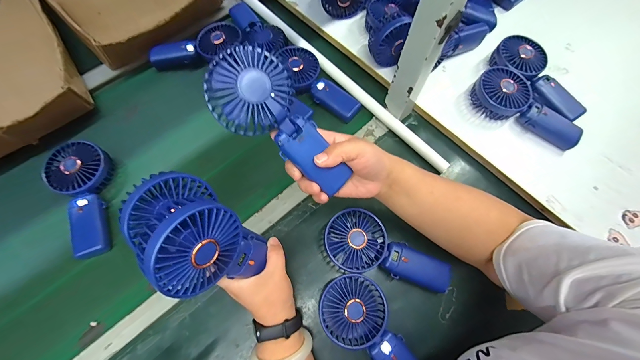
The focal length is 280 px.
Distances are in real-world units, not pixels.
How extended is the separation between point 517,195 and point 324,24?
18.75 inches

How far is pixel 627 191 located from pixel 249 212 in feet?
2.08

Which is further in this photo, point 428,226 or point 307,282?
point 307,282

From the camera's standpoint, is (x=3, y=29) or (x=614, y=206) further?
(x=3, y=29)

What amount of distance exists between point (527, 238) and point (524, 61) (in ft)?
1.12

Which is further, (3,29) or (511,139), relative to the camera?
(3,29)

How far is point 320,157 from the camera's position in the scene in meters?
0.30

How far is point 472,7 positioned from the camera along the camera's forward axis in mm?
526

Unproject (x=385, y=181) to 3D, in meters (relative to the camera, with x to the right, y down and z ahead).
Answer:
(0.078, 0.002, 0.339)

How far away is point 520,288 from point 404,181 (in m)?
0.17

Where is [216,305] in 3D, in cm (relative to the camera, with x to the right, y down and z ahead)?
(-14.5, 17.6, 39.8)

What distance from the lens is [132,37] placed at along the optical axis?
51.9cm

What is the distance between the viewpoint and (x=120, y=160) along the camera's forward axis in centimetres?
49.3

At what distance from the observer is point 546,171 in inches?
18.13

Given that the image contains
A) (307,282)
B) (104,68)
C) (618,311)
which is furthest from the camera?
(104,68)

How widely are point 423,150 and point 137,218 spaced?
0.41 meters

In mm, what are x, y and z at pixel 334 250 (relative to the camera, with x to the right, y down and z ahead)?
(21, 103, 414)

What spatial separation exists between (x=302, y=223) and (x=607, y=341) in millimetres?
339

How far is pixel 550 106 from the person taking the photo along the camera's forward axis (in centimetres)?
48.8

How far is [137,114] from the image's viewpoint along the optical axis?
1.747 ft

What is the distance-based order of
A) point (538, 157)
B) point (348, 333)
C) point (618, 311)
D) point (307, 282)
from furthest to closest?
point (538, 157), point (307, 282), point (348, 333), point (618, 311)

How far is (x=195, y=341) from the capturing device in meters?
0.38

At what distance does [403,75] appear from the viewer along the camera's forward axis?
420 mm
